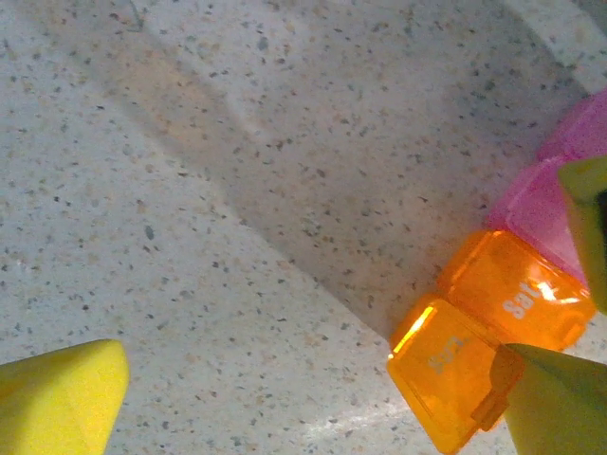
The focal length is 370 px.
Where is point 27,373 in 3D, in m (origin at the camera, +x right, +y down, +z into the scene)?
(-0.053, 0.028, 0.070)

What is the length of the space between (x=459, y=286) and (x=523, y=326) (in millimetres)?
22

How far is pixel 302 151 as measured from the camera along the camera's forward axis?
14.0cm

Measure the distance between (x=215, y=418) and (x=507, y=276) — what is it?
0.393 ft

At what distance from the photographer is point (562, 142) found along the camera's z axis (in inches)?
4.64

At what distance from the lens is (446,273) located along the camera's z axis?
0.425 ft

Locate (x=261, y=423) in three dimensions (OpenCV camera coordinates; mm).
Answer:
(-17, 77, 144)

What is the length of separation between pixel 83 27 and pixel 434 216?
0.513ft

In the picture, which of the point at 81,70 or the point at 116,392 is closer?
the point at 116,392

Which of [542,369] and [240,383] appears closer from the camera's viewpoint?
[542,369]

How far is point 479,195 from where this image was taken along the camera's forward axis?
0.14 meters

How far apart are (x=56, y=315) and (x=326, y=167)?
12.6 cm

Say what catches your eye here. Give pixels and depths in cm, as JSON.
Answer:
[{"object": "containers", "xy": [479, 327], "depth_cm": 11.0}]

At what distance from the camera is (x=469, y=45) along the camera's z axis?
0.13 m

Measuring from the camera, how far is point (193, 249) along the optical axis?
5.70 inches

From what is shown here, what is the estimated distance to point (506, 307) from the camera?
11.3cm

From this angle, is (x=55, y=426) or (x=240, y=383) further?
(x=240, y=383)

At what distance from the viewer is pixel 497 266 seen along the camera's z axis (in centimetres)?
11.4
